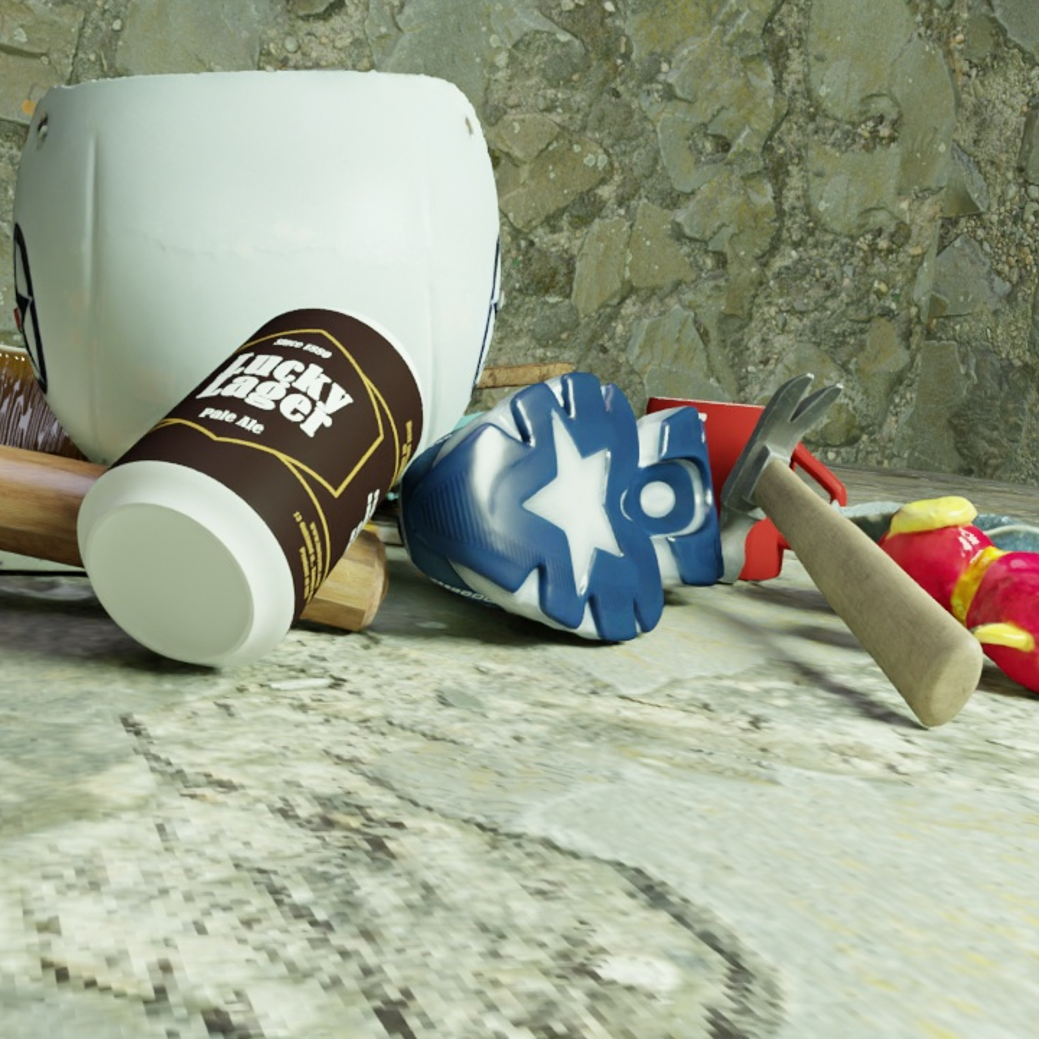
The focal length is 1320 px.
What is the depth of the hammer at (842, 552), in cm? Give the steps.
Opposite edges: (770, 398), (944, 724)
Physical size across the line of sight ≈ 15.7 cm
Size in the image = √((944 - 770)² + (724 - 398)²) = 370 px
Depth = focal length × physical size / size in the image = 1320 × 15.7 / 370 = 56.0 cm
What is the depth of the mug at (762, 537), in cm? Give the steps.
Opposite edges: (662, 396), (764, 580)
Physical size across the line of sight ≈ 12.2 cm
Size in the image = √((764 - 662)² + (580 - 396)²) = 210 px
Depth = focal length × physical size / size in the image = 1320 × 12.2 / 210 = 76.7 cm
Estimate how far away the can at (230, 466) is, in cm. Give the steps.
Opposite edges: (119, 625), (398, 348)
Physical size across the line of sight ≈ 12.6 cm
Size in the image = √((398 - 119)² + (625 - 348)²) = 393 px
Depth = focal length × physical size / size in the image = 1320 × 12.6 / 393 = 42.3 cm
